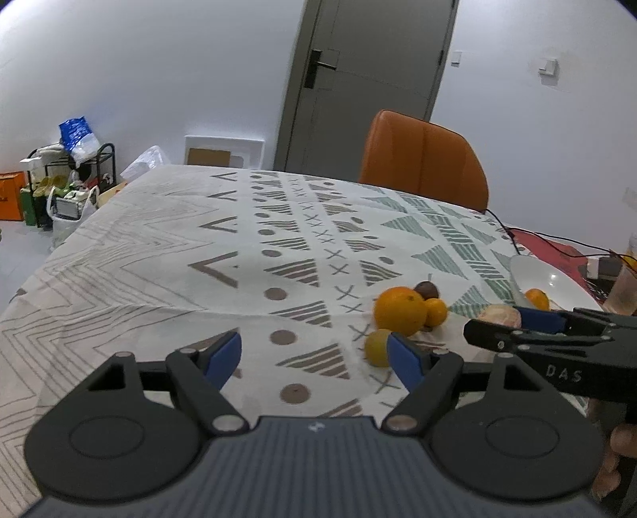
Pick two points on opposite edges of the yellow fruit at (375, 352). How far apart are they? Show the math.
Real size ~ 2.6 cm
Endpoints: (375, 367), (377, 330)
Size in the image = sqrt((377 - 375)**2 + (367 - 330)**2) = 37 px
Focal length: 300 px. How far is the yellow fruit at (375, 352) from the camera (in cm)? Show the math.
Depth = focal length * real size / size in the image = 300 * 2.6 / 37 = 21.1 cm
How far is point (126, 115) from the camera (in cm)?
128.5
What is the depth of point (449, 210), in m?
0.536
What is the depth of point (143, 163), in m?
1.285
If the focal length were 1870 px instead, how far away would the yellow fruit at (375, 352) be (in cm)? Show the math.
Depth = focal length * real size / size in the image = 1870 * 2.6 / 37 = 131.4 cm
